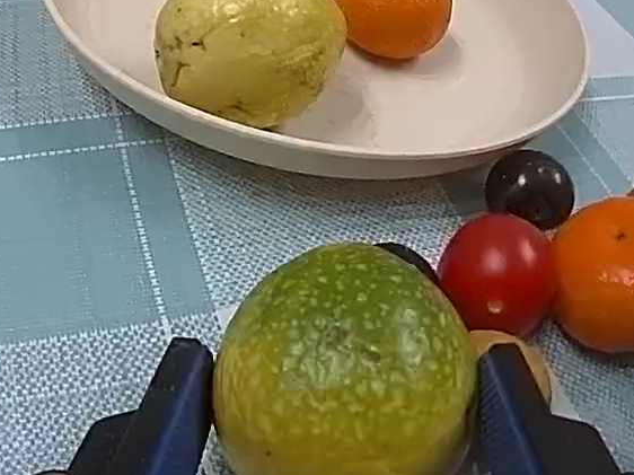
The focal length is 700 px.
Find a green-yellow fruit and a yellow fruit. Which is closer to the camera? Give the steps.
Green-yellow fruit: pixel (346, 397), depth ≈ 10.1 cm
Yellow fruit: pixel (247, 38), depth ≈ 17.3 cm
Compare the depths: 10.1 < 17.3
Closer to the camera: green-yellow fruit
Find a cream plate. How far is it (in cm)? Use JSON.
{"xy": [476, 0], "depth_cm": 28.5}
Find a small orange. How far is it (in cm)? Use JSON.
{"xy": [395, 2], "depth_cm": 22.0}
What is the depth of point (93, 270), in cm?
16.1
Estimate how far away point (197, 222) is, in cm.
17.9
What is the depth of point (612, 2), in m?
0.33
